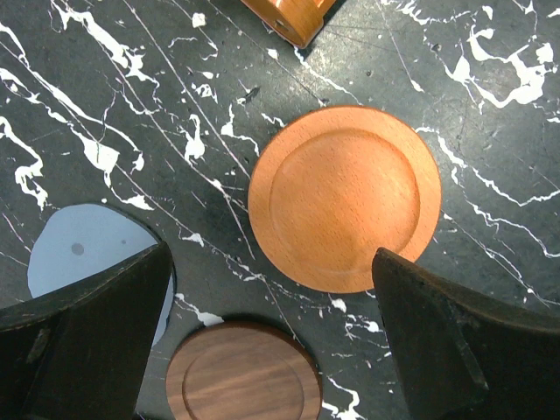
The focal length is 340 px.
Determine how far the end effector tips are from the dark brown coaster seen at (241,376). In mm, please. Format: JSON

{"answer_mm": 85}

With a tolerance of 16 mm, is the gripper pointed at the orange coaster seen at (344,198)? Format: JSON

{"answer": false}

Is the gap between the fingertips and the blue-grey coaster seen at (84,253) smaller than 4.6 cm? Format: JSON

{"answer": false}

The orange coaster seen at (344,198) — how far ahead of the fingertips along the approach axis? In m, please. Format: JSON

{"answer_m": 0.027}

